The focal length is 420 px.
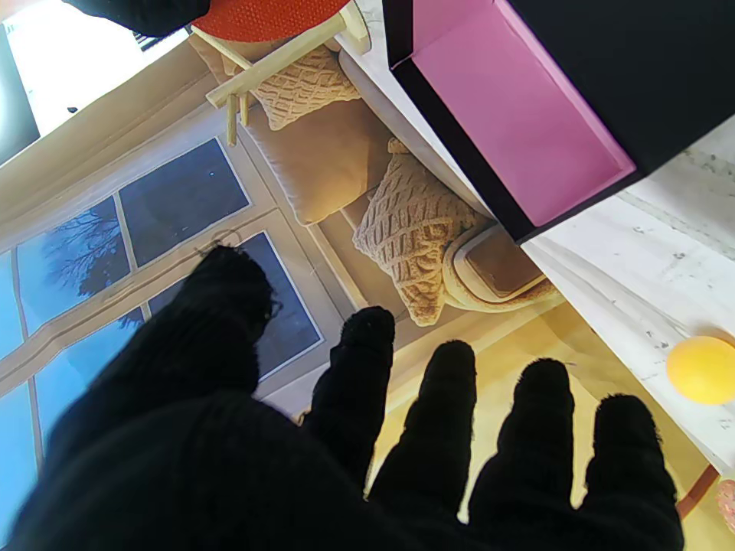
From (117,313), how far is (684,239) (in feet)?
2.431

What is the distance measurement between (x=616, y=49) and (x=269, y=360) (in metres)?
0.547

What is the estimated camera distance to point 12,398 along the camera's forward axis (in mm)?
683

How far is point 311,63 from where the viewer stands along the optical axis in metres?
0.840

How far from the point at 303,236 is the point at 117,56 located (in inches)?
122.96

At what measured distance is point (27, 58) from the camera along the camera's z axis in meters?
3.109

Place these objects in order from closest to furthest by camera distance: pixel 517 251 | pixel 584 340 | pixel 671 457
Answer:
pixel 671 457
pixel 584 340
pixel 517 251

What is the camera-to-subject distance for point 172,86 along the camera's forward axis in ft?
2.952

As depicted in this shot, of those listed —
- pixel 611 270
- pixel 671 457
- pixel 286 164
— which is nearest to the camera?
pixel 611 270

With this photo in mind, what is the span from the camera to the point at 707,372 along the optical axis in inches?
9.14

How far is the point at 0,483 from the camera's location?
0.621 meters

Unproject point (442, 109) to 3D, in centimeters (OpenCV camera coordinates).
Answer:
(4.3, -9.5, 23.7)

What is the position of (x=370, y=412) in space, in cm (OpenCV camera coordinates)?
(0.1, 3.8, 11.5)

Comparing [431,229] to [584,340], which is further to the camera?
[431,229]

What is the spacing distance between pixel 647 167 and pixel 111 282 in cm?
79.4

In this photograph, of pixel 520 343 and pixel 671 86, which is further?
pixel 520 343

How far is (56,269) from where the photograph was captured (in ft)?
2.553

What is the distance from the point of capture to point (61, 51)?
3054mm

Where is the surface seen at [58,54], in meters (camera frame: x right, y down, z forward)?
(-2.177, -1.555, 3.051)

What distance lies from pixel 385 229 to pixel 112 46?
10.833 feet

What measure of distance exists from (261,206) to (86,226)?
361 mm

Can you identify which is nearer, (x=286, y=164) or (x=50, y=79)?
(x=286, y=164)

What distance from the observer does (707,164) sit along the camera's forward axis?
0.176 meters
